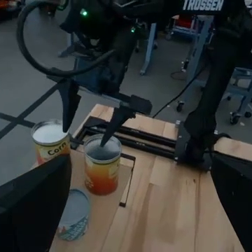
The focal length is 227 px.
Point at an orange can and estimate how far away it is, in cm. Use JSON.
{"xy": [102, 164], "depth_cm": 38.0}
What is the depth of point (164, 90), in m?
2.843
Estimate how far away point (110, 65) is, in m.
0.315
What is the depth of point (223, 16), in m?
0.462
